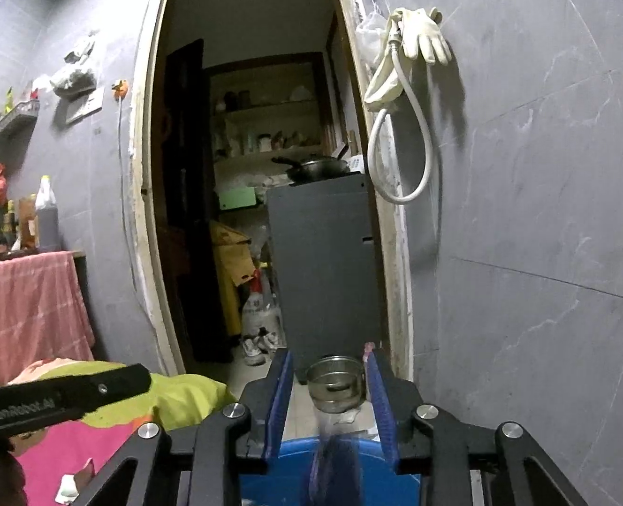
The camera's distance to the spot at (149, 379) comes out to 143 mm.
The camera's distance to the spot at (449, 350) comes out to 722 mm.
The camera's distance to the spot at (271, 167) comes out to 1981 mm.
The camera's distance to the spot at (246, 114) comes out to 1936 mm.
